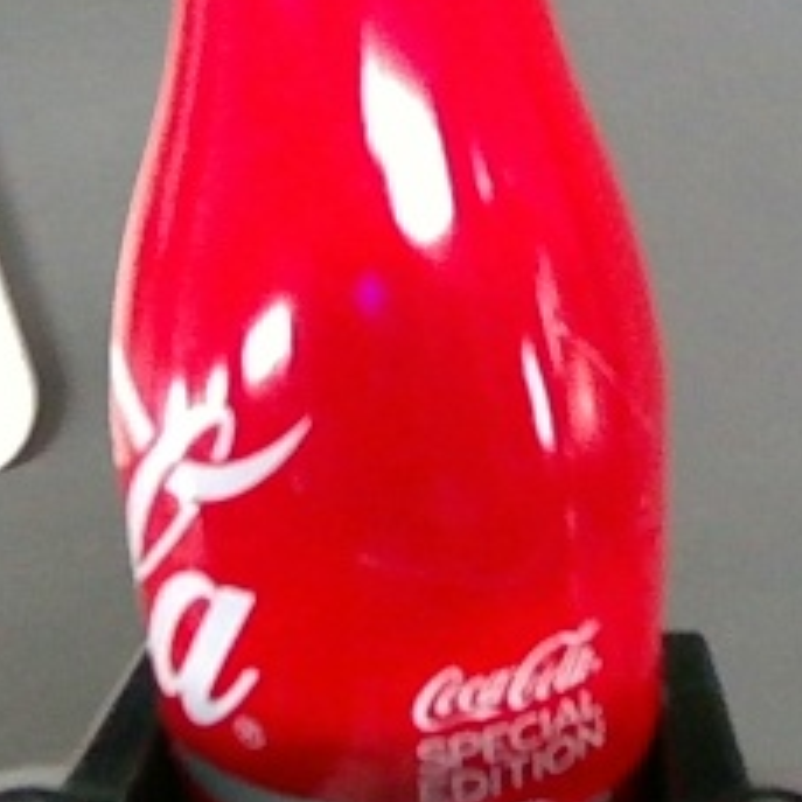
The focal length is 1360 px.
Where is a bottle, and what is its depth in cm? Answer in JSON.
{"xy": [390, 383], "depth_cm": 10.8}
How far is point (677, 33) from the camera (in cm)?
47.7
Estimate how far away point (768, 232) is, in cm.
49.0
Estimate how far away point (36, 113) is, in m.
0.480
